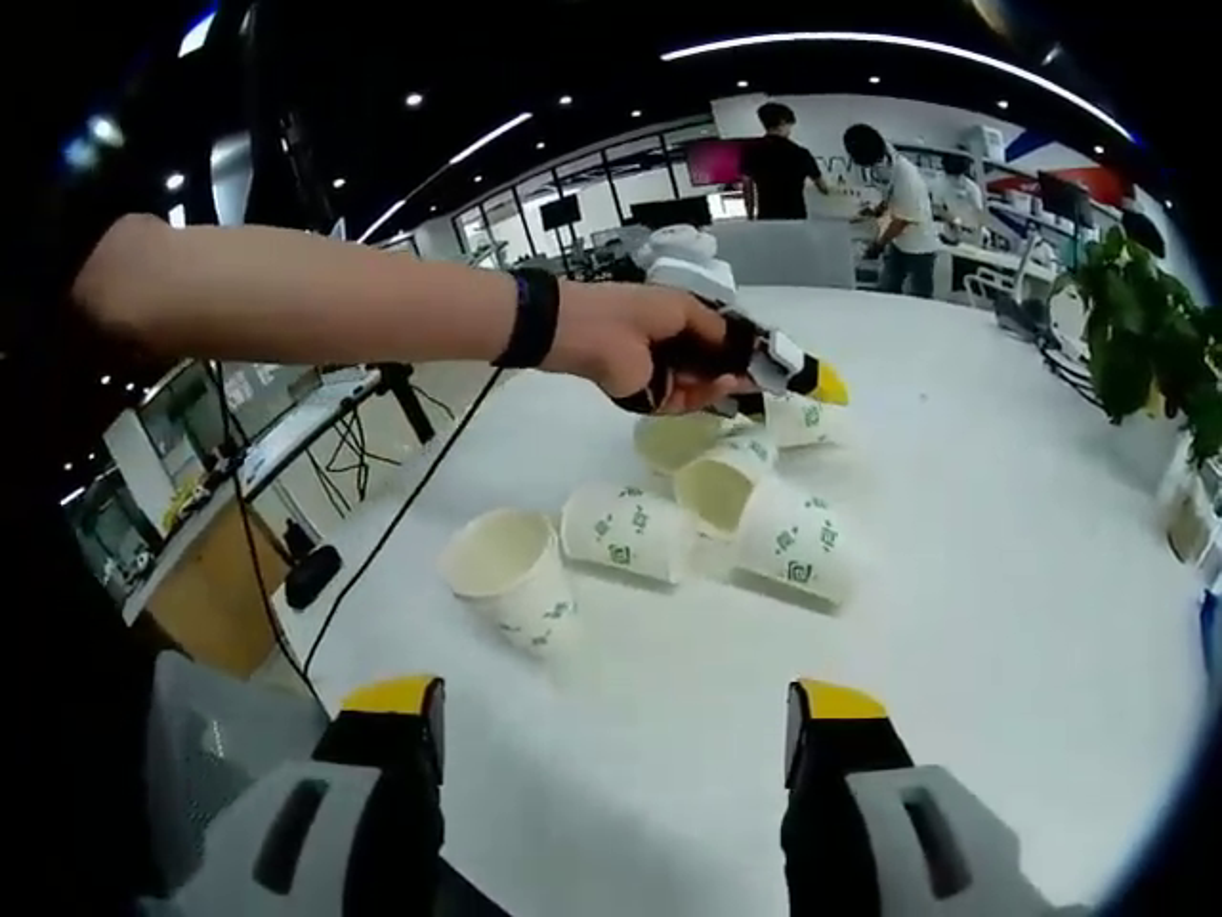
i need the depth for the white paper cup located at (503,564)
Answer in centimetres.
25.5 centimetres
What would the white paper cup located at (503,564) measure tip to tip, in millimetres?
95 millimetres
